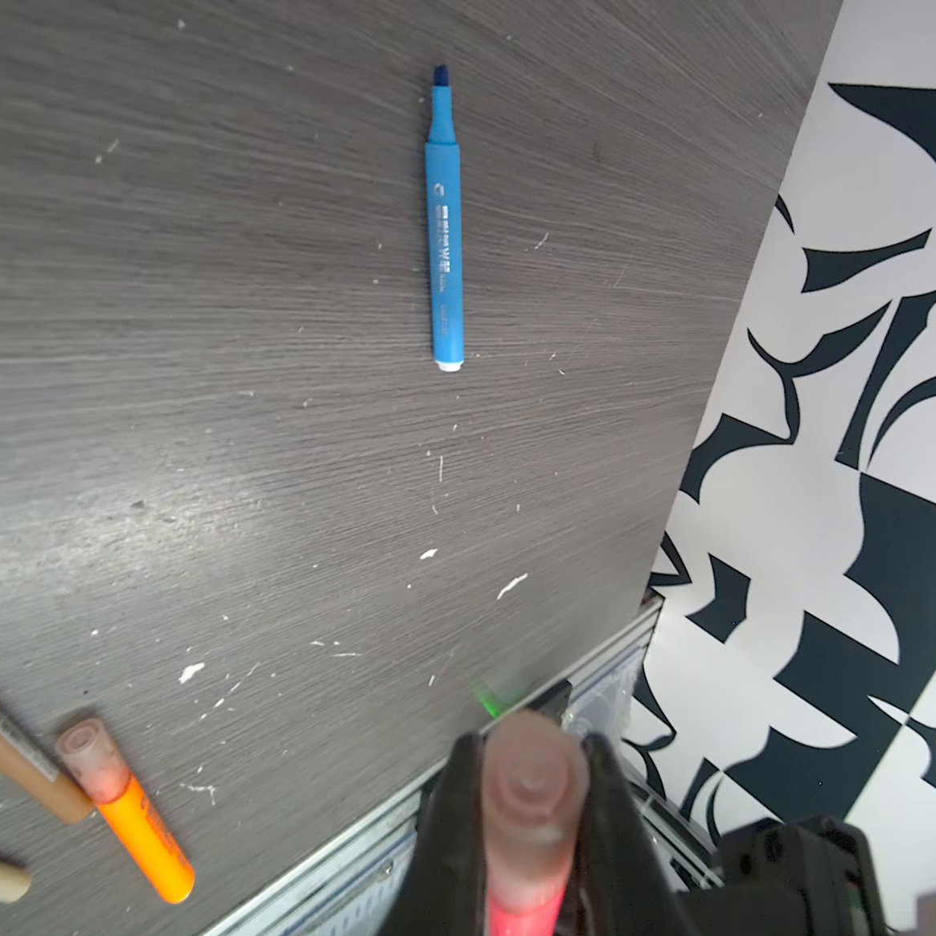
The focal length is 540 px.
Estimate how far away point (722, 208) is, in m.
0.450
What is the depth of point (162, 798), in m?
0.264
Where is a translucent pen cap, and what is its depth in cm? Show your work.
Location: (86, 749)
Endpoints: (71, 727), (120, 796)
Span in pixels = √((120 − 71)² + (796 − 727)²) = 85 px
True span ≈ 3.6 cm
Depth = focal length × true span / span in pixels = 540 × 3.6 / 85 = 22.9 cm
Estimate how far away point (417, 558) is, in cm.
33.5
